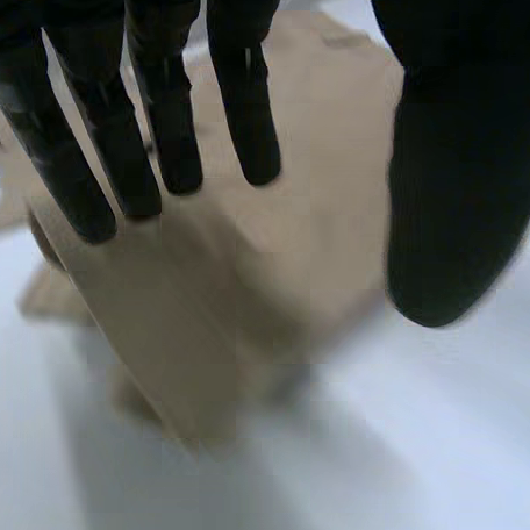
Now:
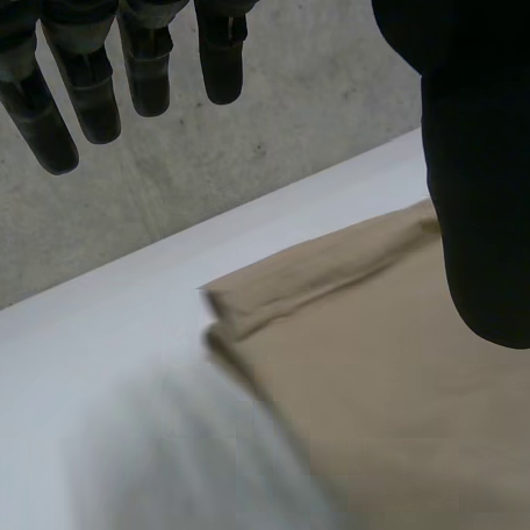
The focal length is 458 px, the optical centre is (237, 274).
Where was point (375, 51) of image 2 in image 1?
out of view
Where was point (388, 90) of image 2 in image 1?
out of view
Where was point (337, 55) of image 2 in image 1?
out of view
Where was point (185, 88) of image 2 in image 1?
out of view
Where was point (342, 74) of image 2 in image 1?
out of view
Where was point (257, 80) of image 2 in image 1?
out of view
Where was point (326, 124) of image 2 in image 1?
out of view
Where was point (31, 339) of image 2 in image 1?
out of view
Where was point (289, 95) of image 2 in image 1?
out of view
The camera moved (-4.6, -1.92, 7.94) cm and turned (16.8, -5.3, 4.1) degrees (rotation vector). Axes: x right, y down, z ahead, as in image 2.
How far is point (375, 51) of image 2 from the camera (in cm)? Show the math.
Same point in image 1: out of view, so can't triangulate
Estimated depth: about 82.1 cm
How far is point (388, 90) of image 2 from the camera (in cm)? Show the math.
Same point in image 1: out of view, so can't triangulate
Estimated depth: about 85.1 cm
